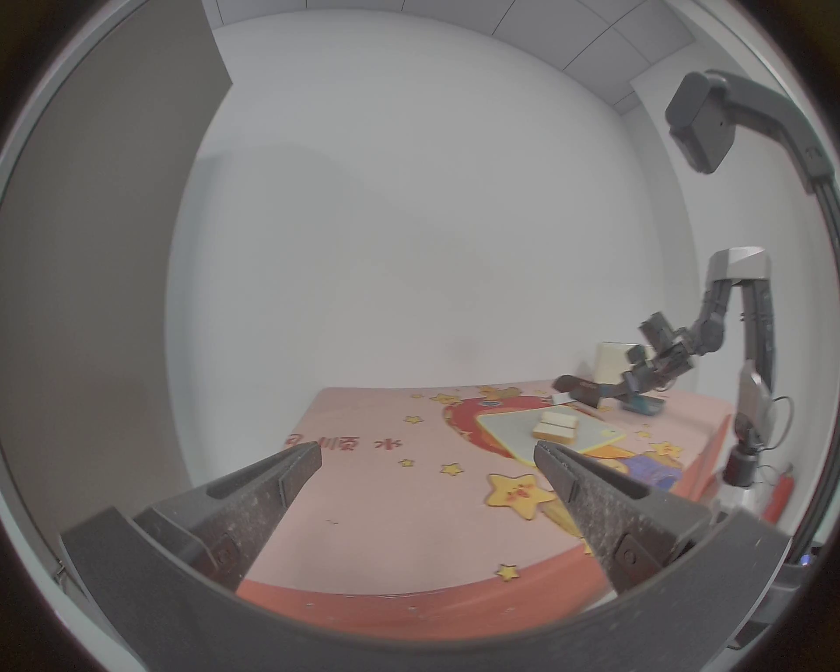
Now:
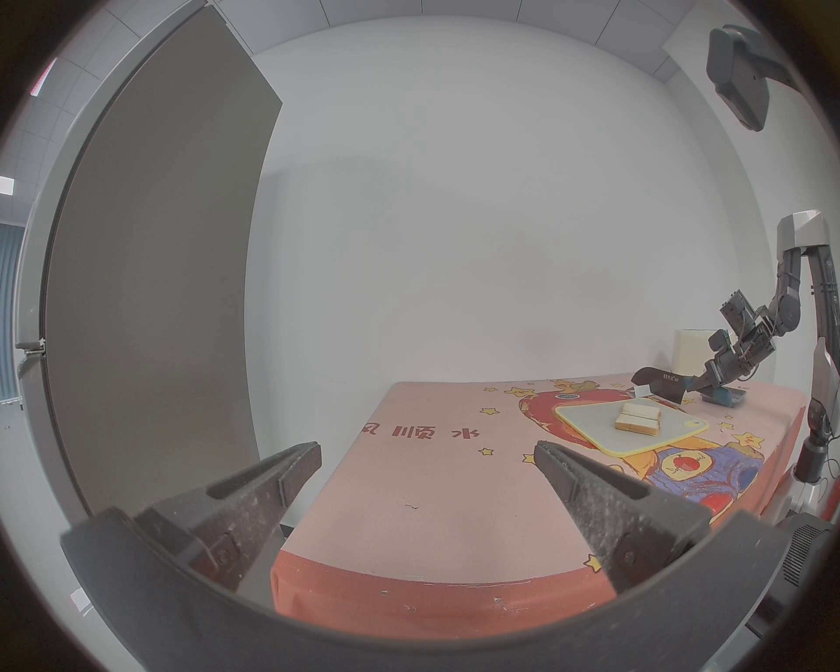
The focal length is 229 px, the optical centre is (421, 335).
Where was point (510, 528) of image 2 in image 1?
[427, 539]
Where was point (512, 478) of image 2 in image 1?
[430, 489]
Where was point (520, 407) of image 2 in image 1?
[444, 415]
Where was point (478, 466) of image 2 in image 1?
[399, 478]
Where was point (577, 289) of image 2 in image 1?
[504, 301]
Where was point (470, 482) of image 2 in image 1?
[390, 495]
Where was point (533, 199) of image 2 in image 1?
[470, 212]
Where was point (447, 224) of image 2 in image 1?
[382, 230]
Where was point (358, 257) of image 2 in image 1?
[288, 257]
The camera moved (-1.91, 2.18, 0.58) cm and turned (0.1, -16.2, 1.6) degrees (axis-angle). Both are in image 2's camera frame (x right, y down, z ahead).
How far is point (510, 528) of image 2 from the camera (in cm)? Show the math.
In image 1: (427, 539)
Lens distortion: too large to triangulate
Depth ≈ 15.1 cm
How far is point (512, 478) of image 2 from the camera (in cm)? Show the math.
In image 1: (430, 489)
Lens distortion: too large to triangulate
Depth ≈ 22.2 cm
